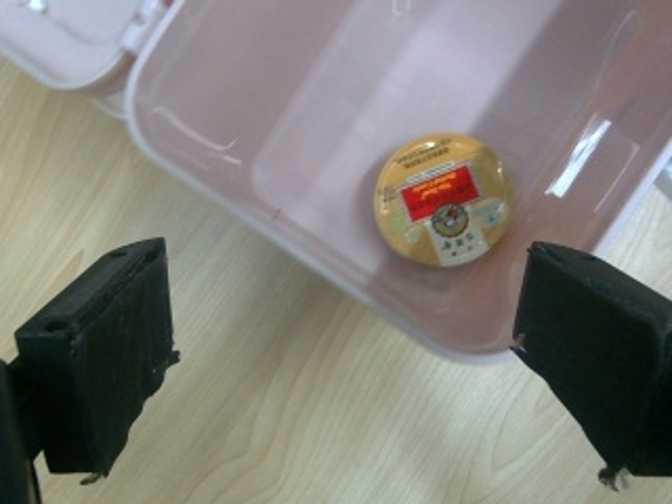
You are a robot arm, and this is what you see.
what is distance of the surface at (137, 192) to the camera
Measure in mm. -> 282 mm
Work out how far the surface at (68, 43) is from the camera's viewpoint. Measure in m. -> 0.185 m
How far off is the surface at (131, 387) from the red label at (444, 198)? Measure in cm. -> 20.2 cm
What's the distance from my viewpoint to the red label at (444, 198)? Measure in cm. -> 24.9 cm
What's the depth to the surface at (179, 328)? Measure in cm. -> 27.7 cm
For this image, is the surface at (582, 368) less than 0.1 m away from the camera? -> yes
